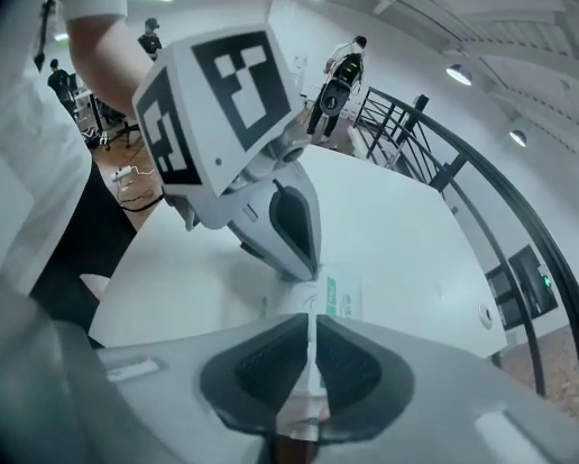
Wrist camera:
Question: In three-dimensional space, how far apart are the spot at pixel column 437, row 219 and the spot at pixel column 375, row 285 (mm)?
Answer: 365

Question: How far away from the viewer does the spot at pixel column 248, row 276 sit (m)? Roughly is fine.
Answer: 0.23

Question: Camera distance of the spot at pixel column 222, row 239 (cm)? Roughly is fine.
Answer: 26

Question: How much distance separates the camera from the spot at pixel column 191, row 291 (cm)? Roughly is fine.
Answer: 21

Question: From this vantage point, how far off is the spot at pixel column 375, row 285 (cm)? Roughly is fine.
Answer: 25

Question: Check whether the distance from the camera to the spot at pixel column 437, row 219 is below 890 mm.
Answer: yes

